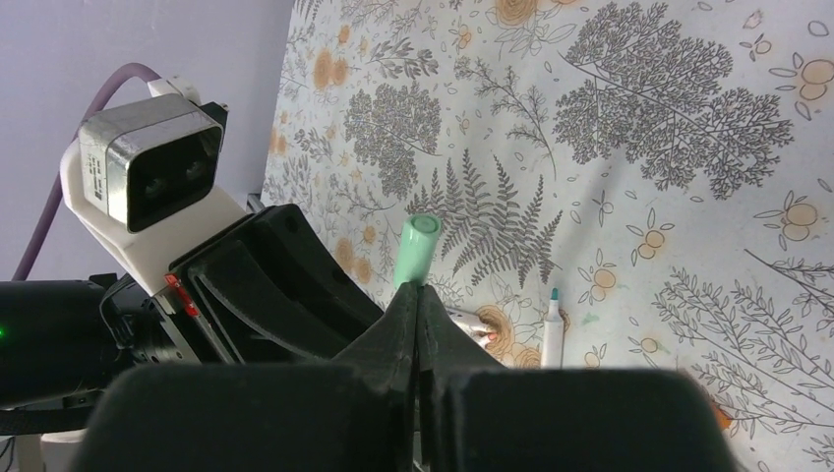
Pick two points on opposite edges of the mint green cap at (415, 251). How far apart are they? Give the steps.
Physical span: about 1.2 cm
Opposite edges: (399, 248), (433, 255)
Apparent span = sqrt((433 - 399)^2 + (255 - 248)^2) = 35 px
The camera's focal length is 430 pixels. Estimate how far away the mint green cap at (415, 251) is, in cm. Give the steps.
Depth = focal length * physical span / apparent span = 430 * 1.2 / 35 = 14.7 cm
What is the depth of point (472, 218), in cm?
32.8
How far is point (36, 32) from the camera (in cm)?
45.9
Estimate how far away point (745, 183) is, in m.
0.20
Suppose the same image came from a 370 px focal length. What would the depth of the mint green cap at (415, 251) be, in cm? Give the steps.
Depth = focal length * physical span / apparent span = 370 * 1.2 / 35 = 12.7 cm
